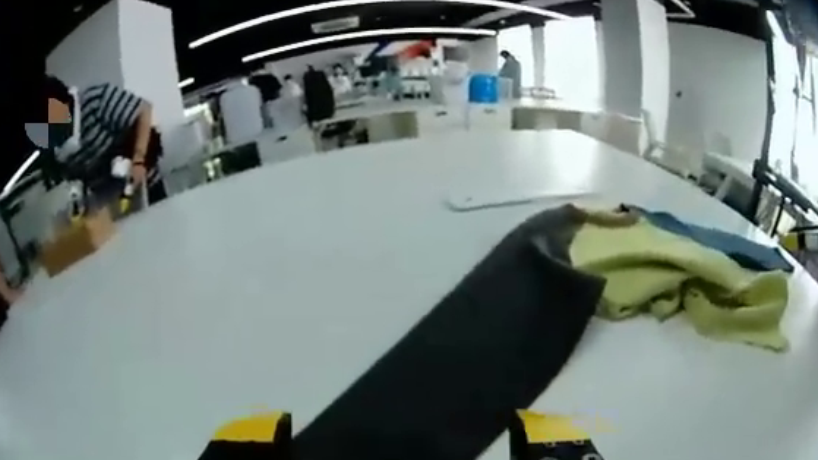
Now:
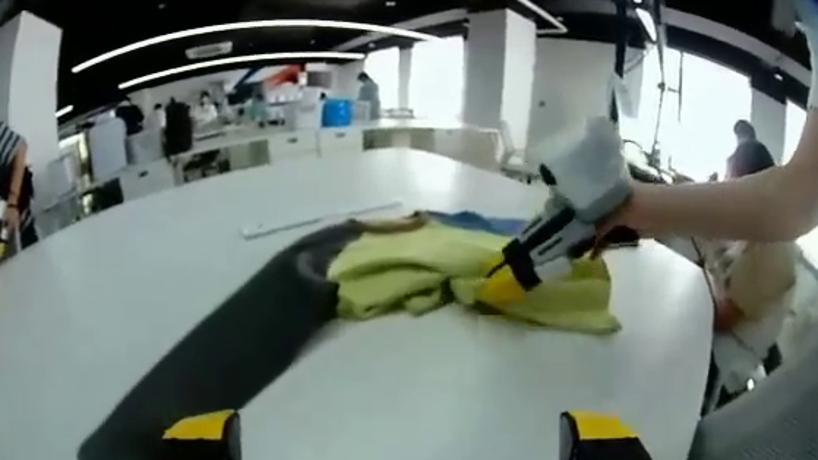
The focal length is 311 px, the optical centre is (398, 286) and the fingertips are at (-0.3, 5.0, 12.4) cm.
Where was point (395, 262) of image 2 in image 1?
[651, 259]
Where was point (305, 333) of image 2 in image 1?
[580, 329]
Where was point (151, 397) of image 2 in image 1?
[397, 380]
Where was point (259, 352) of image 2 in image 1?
[527, 347]
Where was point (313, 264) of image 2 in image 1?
[553, 251]
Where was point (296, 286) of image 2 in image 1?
[554, 275]
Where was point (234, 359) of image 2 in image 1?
[499, 353]
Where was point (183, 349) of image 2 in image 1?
[431, 328]
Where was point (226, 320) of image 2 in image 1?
[471, 304]
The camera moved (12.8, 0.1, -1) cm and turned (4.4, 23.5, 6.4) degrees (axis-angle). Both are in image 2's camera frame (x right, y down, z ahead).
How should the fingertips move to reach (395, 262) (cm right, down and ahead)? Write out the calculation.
Same point in image 1: (651, 259)
Lens distortion: too large to triangulate
Depth ~ 32.9 cm
Right of the camera = (x - centre x) * depth / focal length = (395 - 398) * 32.9 / 311 = -0.3 cm
Down from the camera = (y - centre y) * depth / focal length = (262 - 286) * 32.9 / 311 = -2.5 cm
Offset = (right, down, depth) - fingertips = (-0.3, -2.5, 32.9) - (-0.3, 5.0, 12.4) = (0.0, -7.5, 20.5) cm
Between the fingers? no
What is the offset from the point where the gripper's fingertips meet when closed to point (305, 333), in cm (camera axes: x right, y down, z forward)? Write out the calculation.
Same point in image 1: (580, 329)
Lens distortion: too large to triangulate
Depth ~ 26.5 cm
Right of the camera ~ -8.3 cm
Down from the camera ~ 4.1 cm
Offset = (right, down, depth) - fingertips = (-8.3, 4.1, 26.5) - (-0.3, 5.0, 12.4) = (-8.0, -0.9, 14.1) cm
Between the fingers? no
